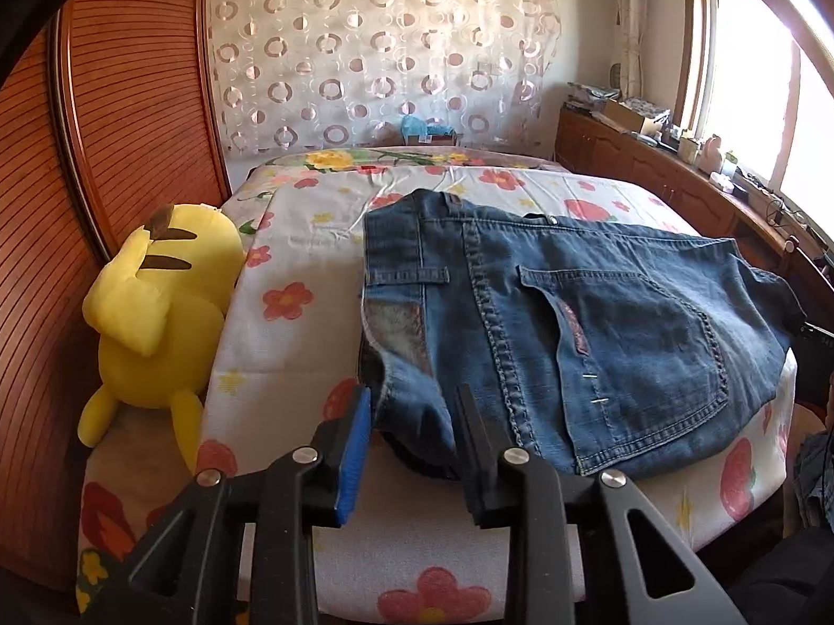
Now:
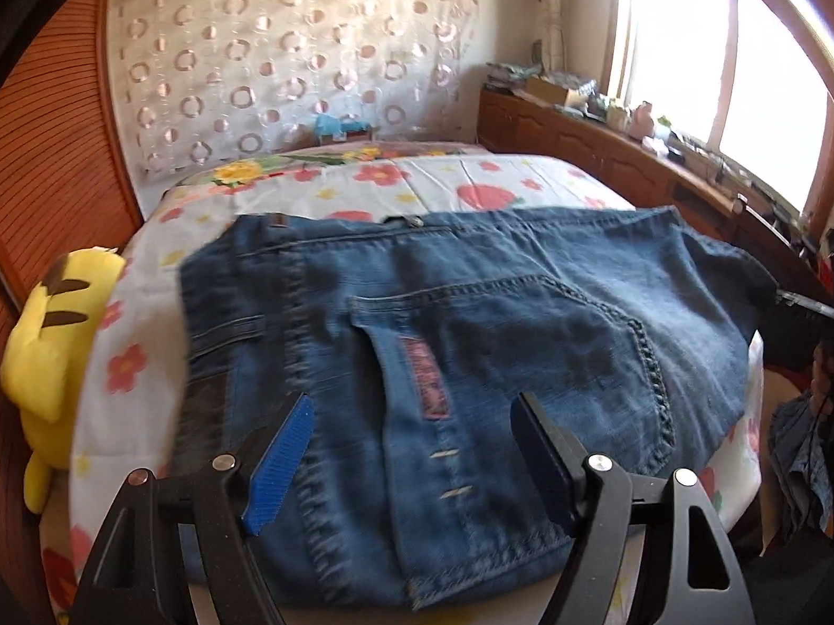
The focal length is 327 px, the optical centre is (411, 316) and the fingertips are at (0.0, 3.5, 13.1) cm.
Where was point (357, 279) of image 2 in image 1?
[519, 254]
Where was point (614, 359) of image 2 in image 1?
[689, 335]
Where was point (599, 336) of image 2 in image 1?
[679, 318]
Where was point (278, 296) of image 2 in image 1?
[462, 255]
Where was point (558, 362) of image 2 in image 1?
[653, 331]
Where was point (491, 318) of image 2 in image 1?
[611, 296]
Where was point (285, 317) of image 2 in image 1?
[471, 271]
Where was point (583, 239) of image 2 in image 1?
[664, 254]
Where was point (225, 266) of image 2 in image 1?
[413, 224]
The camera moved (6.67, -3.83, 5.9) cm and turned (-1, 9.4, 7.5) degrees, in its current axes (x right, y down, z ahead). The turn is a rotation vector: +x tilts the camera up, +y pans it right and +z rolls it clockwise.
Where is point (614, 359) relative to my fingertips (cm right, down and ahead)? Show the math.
Match in image 1: (689, 335)
Lens distortion: too large to triangulate
Estimated depth ≈ 15.8 cm
Right of the camera ≈ 11.5 cm
Down from the camera ≈ 2.5 cm
From the fingertips = (right, down, depth) - fingertips = (11.5, 2.5, 15.8) - (0.0, 3.5, 13.1) = (11.5, -1.0, 2.7) cm
Would closing now pinch that exact spot? no
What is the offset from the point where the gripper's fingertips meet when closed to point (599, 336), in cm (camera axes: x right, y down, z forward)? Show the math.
Match in image 1: (679, 318)
Lens distortion: too large to triangulate
Estimated depth ≈ 16.8 cm
Right of the camera ≈ 11.0 cm
Down from the camera ≈ 1.2 cm
From the fingertips = (right, down, depth) - fingertips = (11.0, 1.2, 16.8) - (0.0, 3.5, 13.1) = (11.0, -2.3, 3.7) cm
Would closing now pinch that exact spot? no
